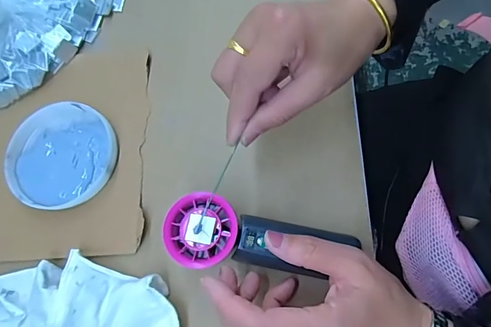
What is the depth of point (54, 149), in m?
0.358
